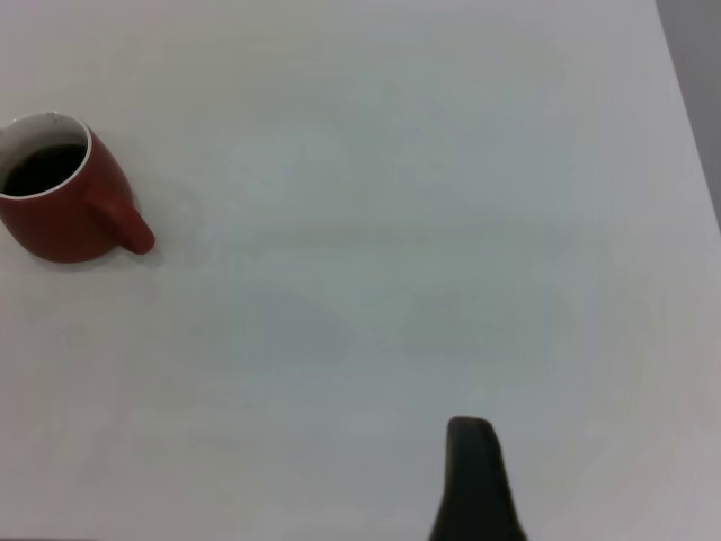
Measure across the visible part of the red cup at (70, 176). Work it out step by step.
Actual size ≈ 11.4 cm
Opposite edges: (62, 115), (82, 261)
Size in the image = √((82 - 62)² + (261 - 115)²) = 147 px
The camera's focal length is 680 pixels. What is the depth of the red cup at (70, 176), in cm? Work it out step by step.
Depth = focal length · actual size / size in the image = 680 · 11.4 / 147 = 52.7 cm
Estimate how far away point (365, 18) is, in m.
0.702
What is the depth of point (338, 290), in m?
0.545
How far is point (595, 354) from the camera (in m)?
0.518
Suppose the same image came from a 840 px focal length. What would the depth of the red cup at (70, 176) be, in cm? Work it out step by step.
Depth = focal length · actual size / size in the image = 840 · 11.4 / 147 = 65.1 cm
